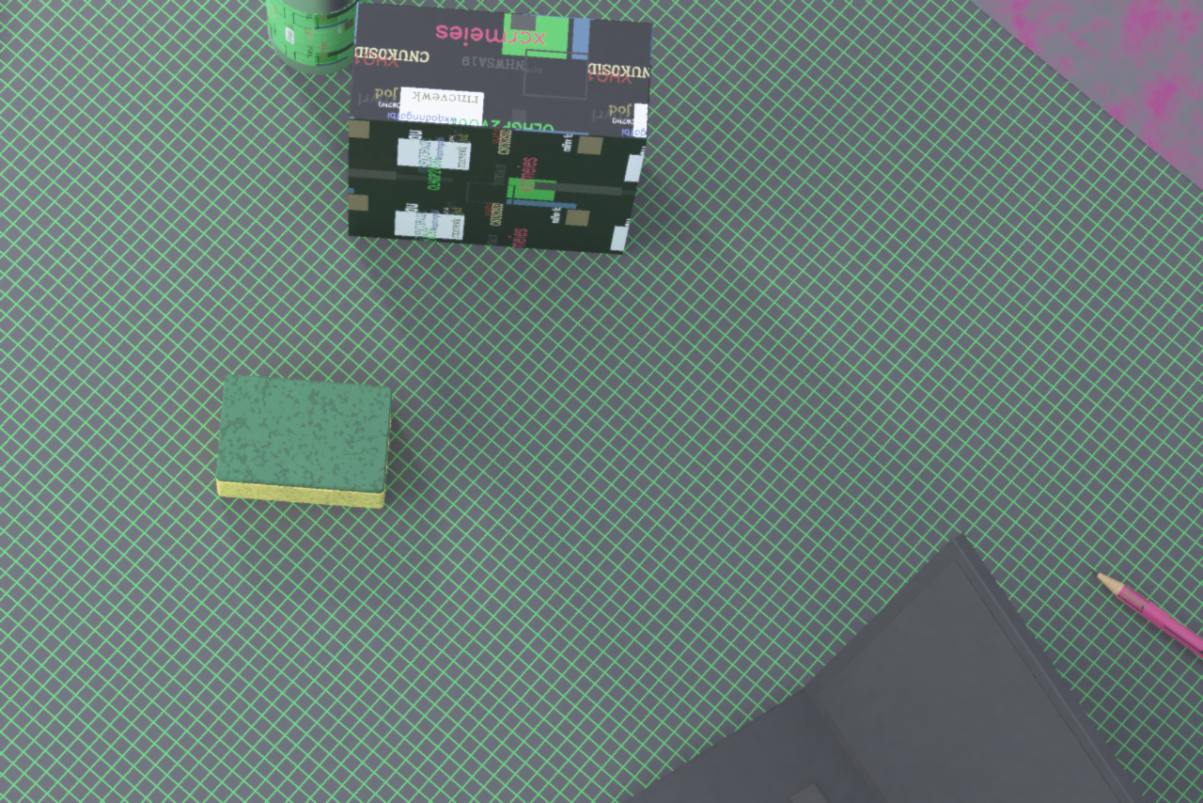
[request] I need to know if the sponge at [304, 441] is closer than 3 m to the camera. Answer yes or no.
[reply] yes
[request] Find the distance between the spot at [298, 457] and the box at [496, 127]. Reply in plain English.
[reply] The segment joining the spot at [298, 457] and the box at [496, 127] has a length of 0.24 m.
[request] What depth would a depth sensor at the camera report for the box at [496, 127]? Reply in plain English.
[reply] From where the picture was taken, the box at [496, 127] is about 2.17 m away.
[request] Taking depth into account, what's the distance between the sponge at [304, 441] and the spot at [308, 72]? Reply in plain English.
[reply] As the crow flies, the sponge at [304, 441] to the spot at [308, 72] is 0.23 m.
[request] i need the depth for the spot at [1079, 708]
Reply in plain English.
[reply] The picture puts the spot at [1079, 708] at a depth of 2.09 m.
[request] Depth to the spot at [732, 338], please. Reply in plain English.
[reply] The camera sees the spot at [732, 338] at a depth of 2.36 m.
